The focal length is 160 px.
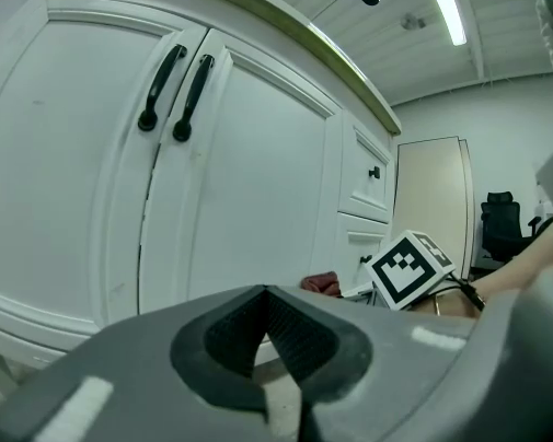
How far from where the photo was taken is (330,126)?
279 millimetres

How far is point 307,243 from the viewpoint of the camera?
263 millimetres

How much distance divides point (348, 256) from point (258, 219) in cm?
23.5

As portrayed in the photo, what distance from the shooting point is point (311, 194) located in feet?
0.85

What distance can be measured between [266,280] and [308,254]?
0.271 feet

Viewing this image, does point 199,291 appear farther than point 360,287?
No

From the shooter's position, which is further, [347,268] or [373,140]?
[373,140]

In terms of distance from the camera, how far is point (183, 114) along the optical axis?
4.87 inches

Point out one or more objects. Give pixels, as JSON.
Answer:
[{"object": "cabinet", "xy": [75, 174]}]

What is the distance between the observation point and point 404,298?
0.472 ft

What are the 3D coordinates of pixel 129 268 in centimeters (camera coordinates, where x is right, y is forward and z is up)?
(-14.1, 12.5, -5.0)

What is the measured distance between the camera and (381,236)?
44.4 centimetres

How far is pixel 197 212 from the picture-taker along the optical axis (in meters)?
0.16

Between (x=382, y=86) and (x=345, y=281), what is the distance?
339.9cm

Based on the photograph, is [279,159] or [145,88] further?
[279,159]

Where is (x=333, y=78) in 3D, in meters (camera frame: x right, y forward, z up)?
(0.136, 0.286, 0.316)

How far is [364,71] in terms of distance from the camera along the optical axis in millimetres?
1862

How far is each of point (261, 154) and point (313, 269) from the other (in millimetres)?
203
